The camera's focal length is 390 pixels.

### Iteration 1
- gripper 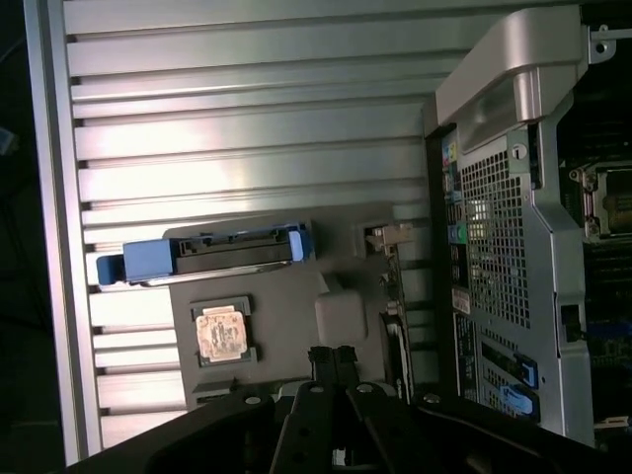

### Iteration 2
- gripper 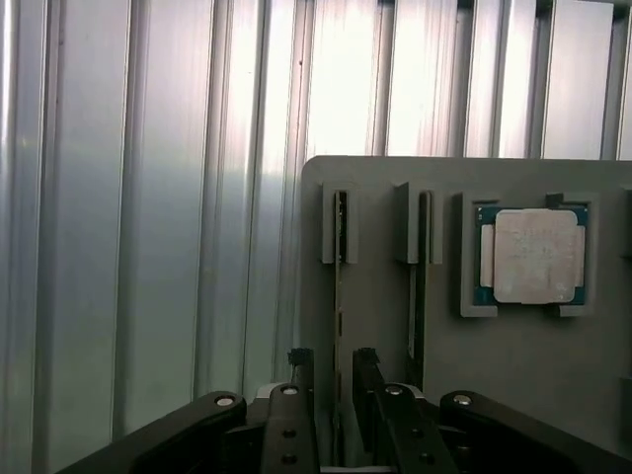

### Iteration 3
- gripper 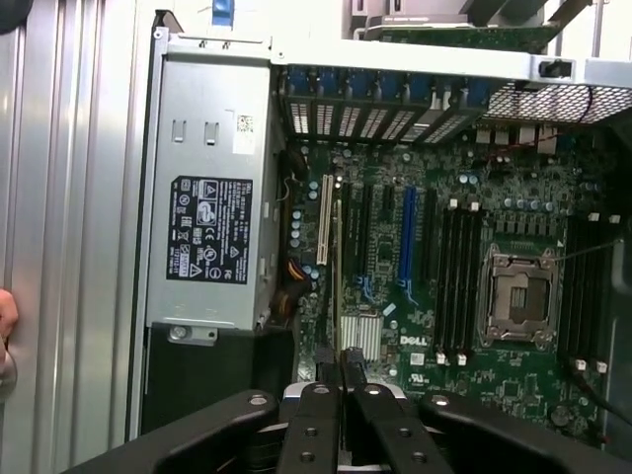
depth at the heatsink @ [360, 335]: 0.378 m
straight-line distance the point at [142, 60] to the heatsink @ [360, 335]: 0.358 m
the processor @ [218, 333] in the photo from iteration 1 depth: 0.351 m
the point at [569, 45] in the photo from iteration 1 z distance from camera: 0.202 m
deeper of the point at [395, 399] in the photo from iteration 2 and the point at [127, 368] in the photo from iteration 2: The point at [127, 368] in the photo from iteration 2
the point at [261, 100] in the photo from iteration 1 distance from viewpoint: 0.368 m
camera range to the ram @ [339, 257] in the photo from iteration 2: 0.168 m
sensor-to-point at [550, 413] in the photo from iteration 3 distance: 0.382 m
